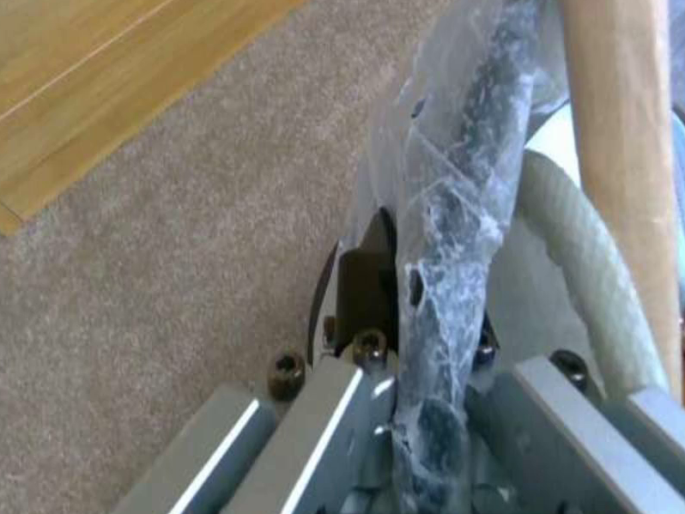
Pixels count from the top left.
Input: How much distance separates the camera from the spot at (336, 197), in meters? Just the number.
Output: 0.411
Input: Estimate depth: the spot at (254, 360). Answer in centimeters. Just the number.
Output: 36.3
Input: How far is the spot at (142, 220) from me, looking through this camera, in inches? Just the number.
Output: 15.1
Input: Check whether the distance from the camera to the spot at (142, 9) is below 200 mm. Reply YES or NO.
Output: NO
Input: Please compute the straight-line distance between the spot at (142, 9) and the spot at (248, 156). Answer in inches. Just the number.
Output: 5.0
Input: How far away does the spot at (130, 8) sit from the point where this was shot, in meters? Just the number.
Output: 0.347
